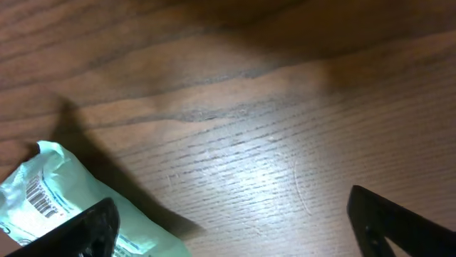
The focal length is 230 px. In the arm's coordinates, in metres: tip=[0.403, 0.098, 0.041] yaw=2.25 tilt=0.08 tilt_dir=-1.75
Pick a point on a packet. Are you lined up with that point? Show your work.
Packet: at (43, 196)
Spot straight below the gripper: (230, 155)
Gap right in the image ~ -0.097 m
Gap up in the image ~ -0.010 m
Image right, in the arm's axes = (cos(yaw), sin(yaw)) = (cos(2.25), sin(2.25)) = (-0.628, 0.778)
Image up, in the arm's axes = (-sin(yaw), cos(yaw)) = (-0.778, -0.628)
Move = gap right * image right + gap up * image up = -0.097 * (-0.628, 0.778) + (-0.010) * (-0.778, -0.628) = (0.069, -0.069) m
Target = tip + move = (0.403, 0.098) + (0.069, -0.069) = (0.472, 0.029) m
Distance to move = sqrt(0.069**2 + (-0.069)**2) = 0.098 m
Lined up (within 0.02 m)? 0.098 >= 0.02, so no
